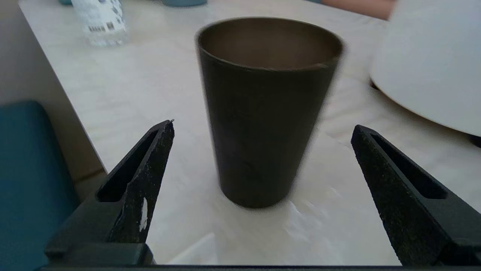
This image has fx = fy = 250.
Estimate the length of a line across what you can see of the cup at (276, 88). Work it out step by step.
Actual size ≈ 12.2 cm
Opposite edges: (265, 17), (293, 185)
Apparent size = √((293 - 265)² + (185 - 17)²) = 170 px
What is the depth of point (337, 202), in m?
0.197
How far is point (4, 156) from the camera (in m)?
0.651
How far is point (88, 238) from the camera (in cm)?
6.4
